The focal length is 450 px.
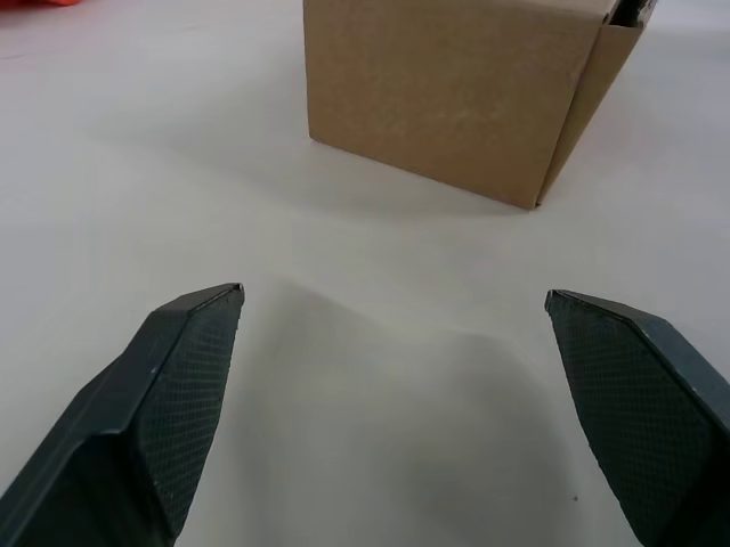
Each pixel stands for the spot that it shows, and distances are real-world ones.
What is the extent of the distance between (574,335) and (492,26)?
3.37 inches

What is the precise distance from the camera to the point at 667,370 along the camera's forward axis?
63mm

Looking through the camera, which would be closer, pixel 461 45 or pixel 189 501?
pixel 189 501

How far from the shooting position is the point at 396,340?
0.11 meters

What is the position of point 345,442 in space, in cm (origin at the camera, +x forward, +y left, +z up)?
(9.5, 0.4, -3.5)

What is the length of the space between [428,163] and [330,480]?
112 mm

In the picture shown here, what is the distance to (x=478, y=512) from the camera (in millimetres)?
85

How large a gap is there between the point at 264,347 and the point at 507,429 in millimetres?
59

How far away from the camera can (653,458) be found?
0.07m

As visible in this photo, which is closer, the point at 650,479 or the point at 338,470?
the point at 650,479

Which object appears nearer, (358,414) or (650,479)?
(650,479)

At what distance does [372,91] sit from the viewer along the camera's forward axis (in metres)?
0.15

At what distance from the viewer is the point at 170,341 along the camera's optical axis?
0.218ft

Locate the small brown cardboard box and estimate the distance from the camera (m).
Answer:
[456, 92], 0.138 m

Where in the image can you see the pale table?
[138,171]

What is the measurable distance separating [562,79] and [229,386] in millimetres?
117

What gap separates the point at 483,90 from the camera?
134mm

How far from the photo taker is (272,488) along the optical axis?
0.09m

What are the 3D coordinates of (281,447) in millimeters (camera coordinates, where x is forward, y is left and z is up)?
(93, 17, -36)
